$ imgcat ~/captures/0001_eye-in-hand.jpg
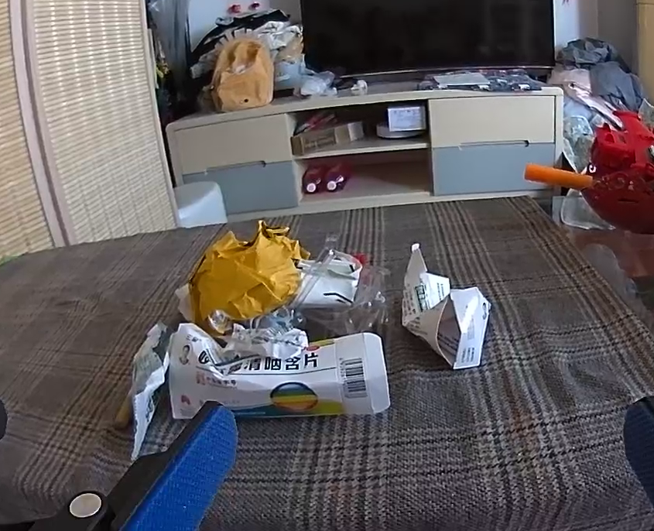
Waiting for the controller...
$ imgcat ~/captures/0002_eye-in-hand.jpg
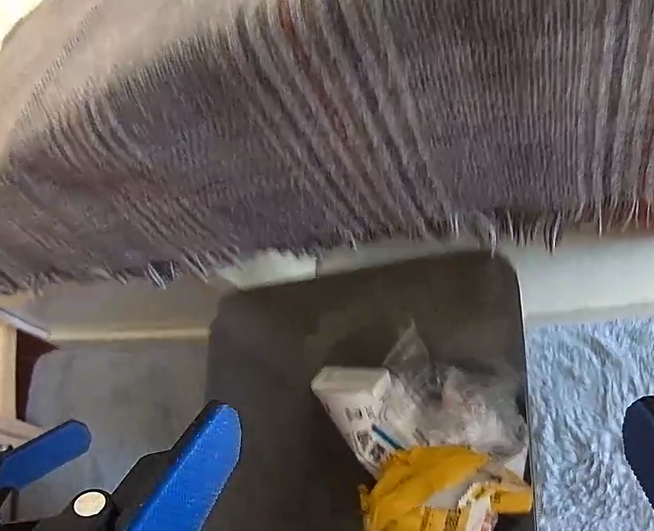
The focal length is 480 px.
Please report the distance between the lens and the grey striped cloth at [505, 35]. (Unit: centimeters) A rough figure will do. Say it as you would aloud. Thirteen centimetres.
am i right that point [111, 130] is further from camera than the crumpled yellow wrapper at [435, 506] No.
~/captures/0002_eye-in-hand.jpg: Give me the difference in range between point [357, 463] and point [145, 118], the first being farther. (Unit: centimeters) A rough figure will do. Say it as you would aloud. Seventeen centimetres.
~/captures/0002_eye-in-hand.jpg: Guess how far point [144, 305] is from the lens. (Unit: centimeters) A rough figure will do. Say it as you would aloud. Sixty-two centimetres.
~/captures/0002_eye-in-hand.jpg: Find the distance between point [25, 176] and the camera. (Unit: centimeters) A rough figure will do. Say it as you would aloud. Twenty-four centimetres.
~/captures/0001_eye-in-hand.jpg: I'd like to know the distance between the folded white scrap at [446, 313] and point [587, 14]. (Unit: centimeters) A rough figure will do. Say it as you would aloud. Two hundred thirteen centimetres.
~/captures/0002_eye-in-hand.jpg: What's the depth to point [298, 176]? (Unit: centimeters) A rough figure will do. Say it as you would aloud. Twenty-one centimetres.
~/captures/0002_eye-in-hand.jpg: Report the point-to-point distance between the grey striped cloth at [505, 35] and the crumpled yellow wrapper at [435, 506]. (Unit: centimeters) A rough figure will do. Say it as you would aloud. Twenty-eight centimetres.
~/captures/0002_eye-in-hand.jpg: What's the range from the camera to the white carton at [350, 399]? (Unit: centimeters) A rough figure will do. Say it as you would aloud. Thirty-four centimetres.
